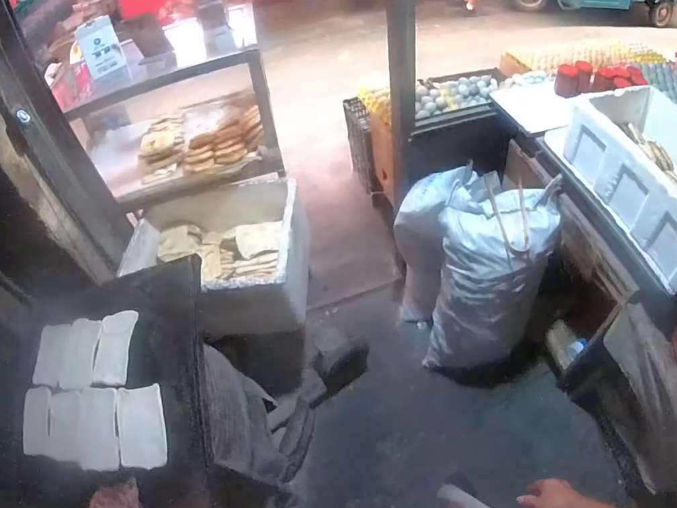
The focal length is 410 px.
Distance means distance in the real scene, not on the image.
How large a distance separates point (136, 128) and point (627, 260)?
5.298 feet

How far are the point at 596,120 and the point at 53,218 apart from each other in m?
1.345

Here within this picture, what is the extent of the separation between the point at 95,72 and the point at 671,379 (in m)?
1.737

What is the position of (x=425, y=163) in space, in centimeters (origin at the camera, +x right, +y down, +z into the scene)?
(27.0, -28.2, 124.9)

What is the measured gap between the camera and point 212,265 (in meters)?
1.295

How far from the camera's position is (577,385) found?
119.4cm

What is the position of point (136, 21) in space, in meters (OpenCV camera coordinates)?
(-0.601, -0.662, 0.952)

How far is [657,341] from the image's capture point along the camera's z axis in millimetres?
729

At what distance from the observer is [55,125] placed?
880 mm

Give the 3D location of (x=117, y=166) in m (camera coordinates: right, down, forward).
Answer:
(-0.763, -0.291, 1.248)

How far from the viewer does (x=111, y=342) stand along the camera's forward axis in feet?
2.679

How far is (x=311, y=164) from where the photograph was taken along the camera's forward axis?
6.953 feet

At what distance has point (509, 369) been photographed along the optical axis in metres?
1.364

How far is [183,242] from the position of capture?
132.7 centimetres

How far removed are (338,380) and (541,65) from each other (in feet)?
5.417

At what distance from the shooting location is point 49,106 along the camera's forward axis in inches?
33.19

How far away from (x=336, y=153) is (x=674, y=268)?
5.948 feet

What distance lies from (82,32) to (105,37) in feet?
0.248
